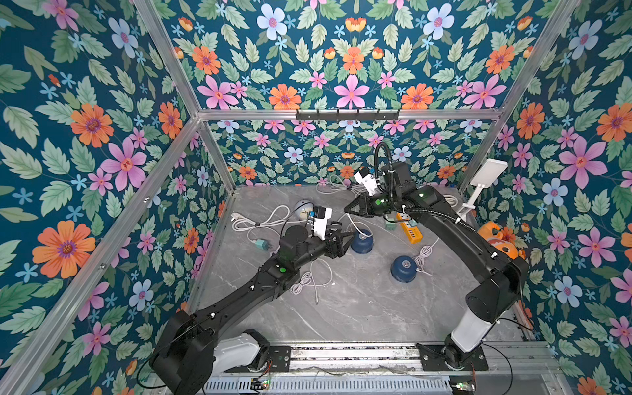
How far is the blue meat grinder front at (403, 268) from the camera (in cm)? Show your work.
Edge pixels: (403, 254), (403, 282)
True span ≈ 9.5 cm
Apparent span = 282 − 254 = 28 px
Focal length ≈ 240 px
Depth = focal length × true span ÷ apparent span = 240 × 9.5 ÷ 28 = 81.4 cm
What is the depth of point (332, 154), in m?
1.118
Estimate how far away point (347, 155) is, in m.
1.130
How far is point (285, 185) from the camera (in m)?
1.257
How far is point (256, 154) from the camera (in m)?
1.113
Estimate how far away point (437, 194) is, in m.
0.564
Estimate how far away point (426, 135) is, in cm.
104.2
